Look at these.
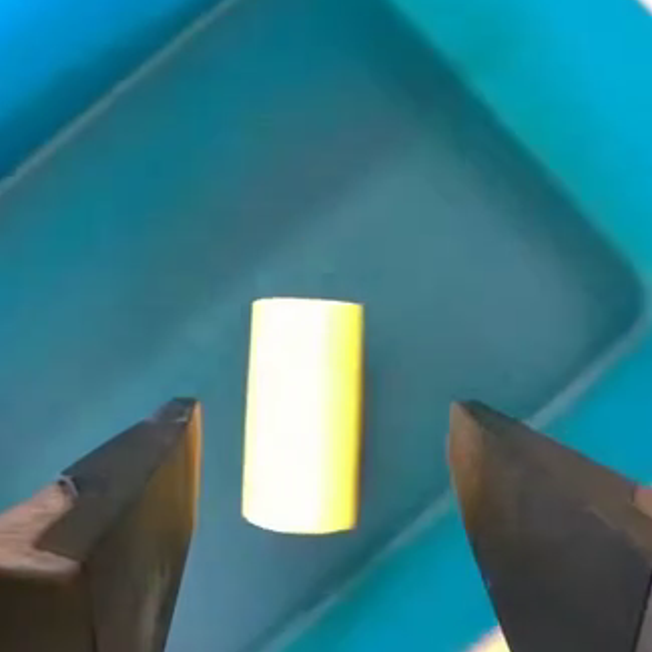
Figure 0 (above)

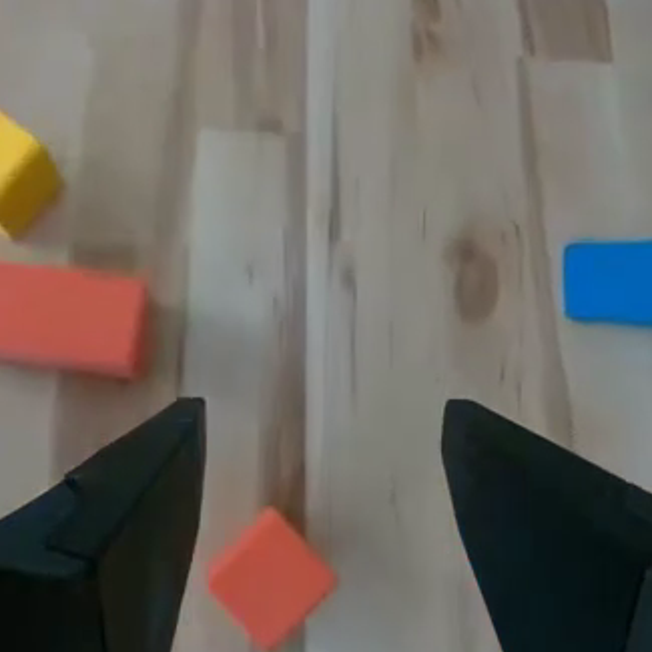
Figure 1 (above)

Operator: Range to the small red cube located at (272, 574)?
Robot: 19.3cm, roughly.
